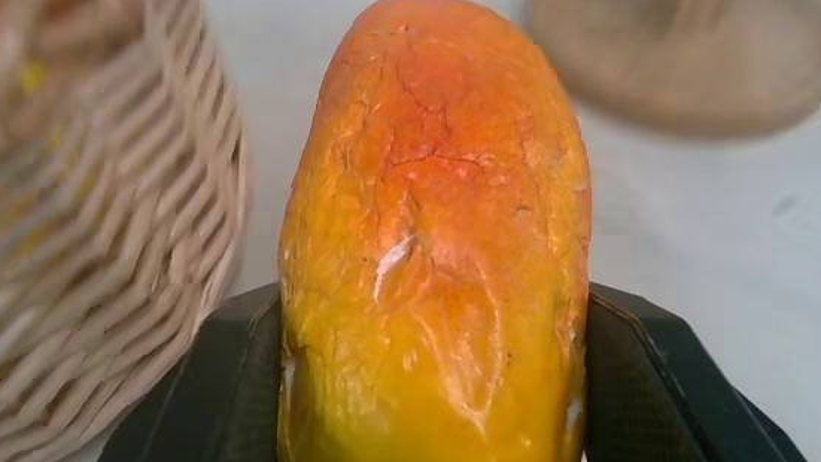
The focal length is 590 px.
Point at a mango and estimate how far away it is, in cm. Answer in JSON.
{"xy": [434, 289], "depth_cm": 7.0}
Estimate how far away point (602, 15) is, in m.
0.26
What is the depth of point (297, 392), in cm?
7.3
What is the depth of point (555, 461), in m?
0.07
